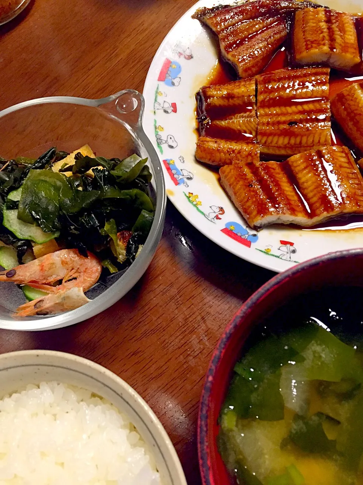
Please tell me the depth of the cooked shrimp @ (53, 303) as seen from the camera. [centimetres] Close to 32.8 centimetres.
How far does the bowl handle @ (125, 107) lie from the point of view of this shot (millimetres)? The depth is 366 millimetres.
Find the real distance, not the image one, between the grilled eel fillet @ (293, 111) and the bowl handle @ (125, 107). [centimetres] About 13.9 centimetres, straight-line.
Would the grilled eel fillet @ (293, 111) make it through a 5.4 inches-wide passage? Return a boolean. True
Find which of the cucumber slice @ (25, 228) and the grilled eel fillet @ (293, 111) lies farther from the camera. The grilled eel fillet is the more distant one.
